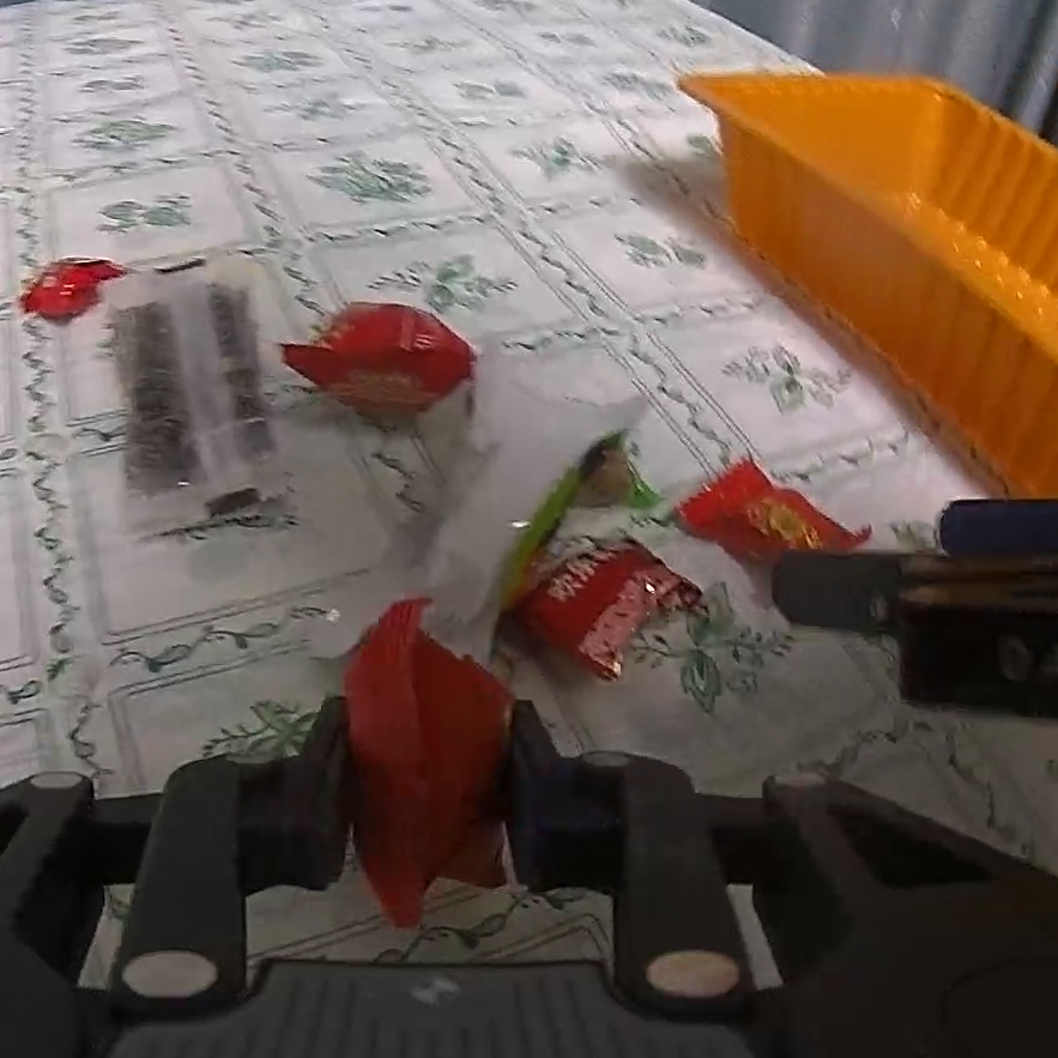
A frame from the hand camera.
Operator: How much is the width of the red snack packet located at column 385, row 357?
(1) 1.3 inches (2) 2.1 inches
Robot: 1
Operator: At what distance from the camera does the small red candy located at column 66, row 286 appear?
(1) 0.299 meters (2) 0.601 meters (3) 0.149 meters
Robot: 1
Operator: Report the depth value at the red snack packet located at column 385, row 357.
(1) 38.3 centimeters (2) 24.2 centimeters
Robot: 2
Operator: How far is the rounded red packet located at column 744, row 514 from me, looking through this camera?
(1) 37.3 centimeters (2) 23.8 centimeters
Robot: 2
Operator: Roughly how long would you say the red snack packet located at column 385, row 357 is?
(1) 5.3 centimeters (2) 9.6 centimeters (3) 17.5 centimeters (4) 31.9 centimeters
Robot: 1
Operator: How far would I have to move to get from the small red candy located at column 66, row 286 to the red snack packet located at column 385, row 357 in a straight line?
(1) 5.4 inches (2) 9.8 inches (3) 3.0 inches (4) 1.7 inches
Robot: 1
